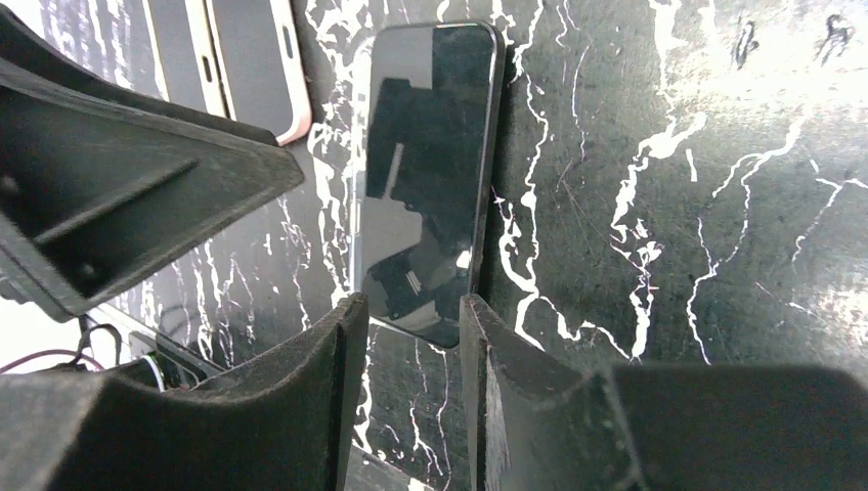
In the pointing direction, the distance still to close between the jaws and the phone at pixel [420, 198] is 7.0cm.
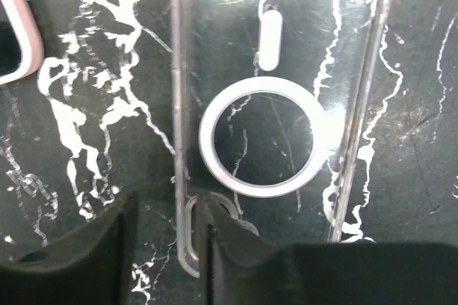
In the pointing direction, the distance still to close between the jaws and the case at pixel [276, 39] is 3.5cm.
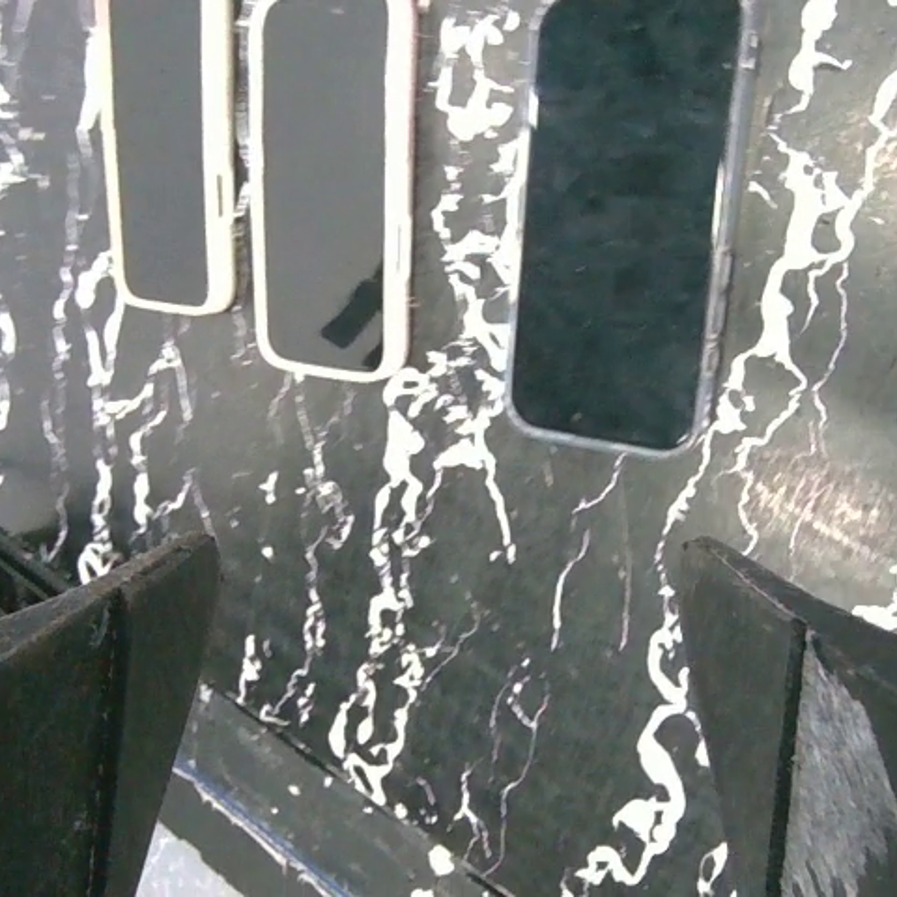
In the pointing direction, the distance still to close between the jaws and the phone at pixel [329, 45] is 24.3cm.
